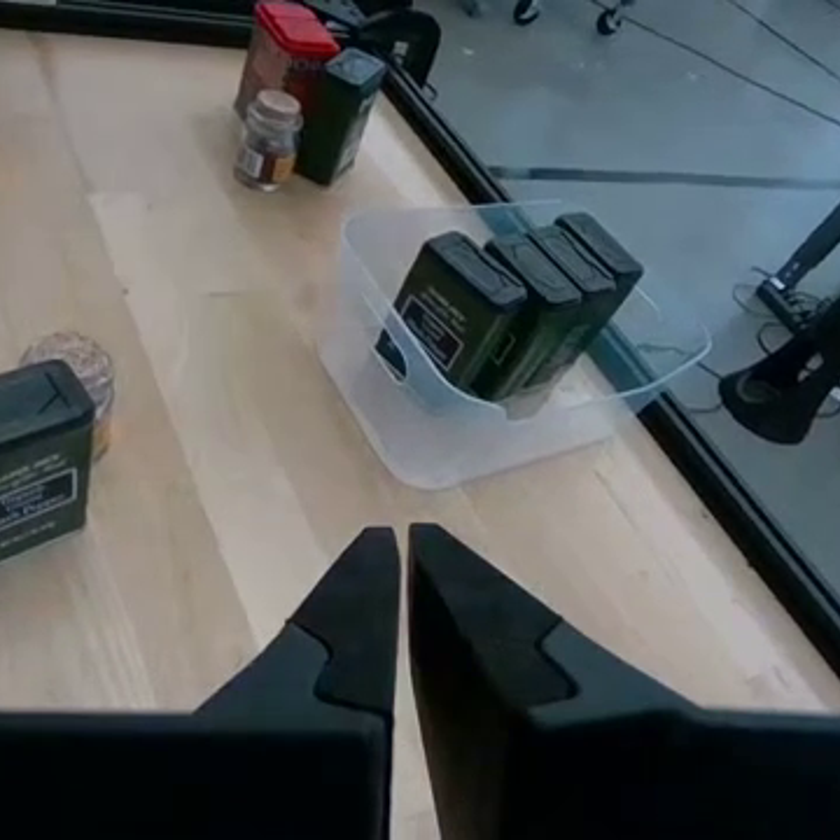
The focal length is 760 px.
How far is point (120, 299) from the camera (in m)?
0.432
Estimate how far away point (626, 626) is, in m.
0.388
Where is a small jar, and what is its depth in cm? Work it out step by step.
Position in the image: (271, 115)
Endpoints: (260, 187), (279, 91)
Apparent span = √((279 - 260)² + (187 - 91)²) = 98 px
Real span ≈ 6.5 cm
Depth = focal length · real span / apparent span = 760 · 6.5 / 98 = 50.4 cm
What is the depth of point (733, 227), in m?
2.754
